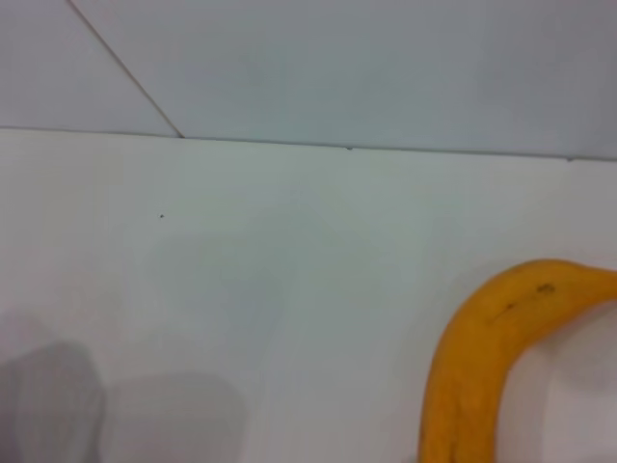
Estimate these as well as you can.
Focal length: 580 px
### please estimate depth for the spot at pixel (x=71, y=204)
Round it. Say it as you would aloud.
forty-five centimetres

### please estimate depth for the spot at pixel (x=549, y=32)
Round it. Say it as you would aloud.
twenty-six centimetres

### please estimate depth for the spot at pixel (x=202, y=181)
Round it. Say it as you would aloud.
forty-two centimetres

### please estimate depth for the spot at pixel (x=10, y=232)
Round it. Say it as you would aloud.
forty-six centimetres

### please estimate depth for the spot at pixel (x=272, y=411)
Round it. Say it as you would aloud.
thirty-two centimetres

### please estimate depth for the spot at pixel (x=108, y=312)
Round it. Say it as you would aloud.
thirty-nine centimetres

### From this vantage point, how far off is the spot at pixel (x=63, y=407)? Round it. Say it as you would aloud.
thirty-six centimetres

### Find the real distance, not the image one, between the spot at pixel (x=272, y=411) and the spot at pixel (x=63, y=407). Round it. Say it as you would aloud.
fourteen centimetres

